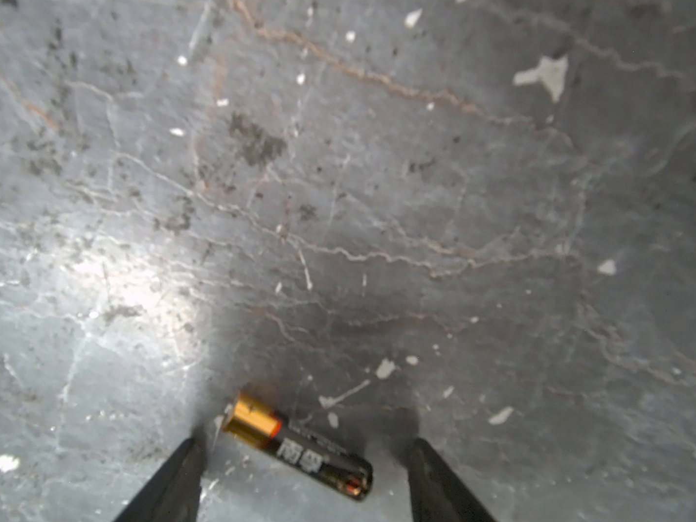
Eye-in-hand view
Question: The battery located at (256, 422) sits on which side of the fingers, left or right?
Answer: left

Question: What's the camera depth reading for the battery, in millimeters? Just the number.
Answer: 87

